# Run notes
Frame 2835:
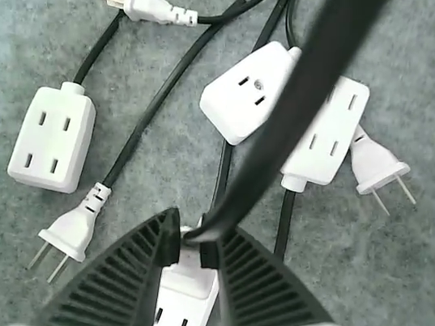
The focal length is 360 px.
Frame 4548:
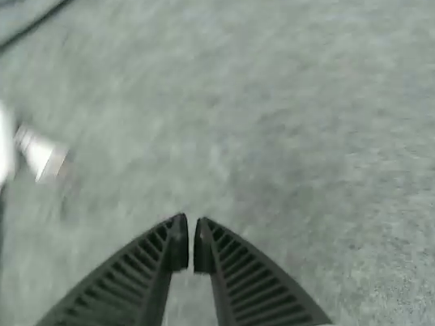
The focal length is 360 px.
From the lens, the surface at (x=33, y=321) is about two hundred thirty-four millimetres away.
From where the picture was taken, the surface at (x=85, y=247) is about two hundred fifty-one millimetres away.
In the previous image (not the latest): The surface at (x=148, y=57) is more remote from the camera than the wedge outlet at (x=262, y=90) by thirty-four millimetres.
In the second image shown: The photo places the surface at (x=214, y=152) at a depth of two hundred eighty-three millimetres.
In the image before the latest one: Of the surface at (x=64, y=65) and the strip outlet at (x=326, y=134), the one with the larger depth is the surface at (x=64, y=65).
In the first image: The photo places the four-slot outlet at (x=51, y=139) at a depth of one hundred eighty-one millimetres.
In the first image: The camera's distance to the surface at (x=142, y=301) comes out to ninety millimetres.
